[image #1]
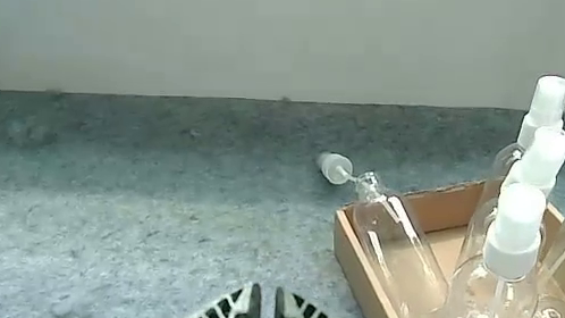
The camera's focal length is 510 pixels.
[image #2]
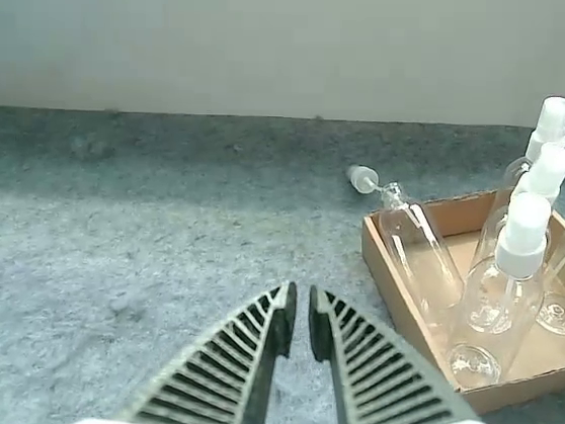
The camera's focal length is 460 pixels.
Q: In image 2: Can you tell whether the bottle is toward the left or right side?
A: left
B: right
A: B
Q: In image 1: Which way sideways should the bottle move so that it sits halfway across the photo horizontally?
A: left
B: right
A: A
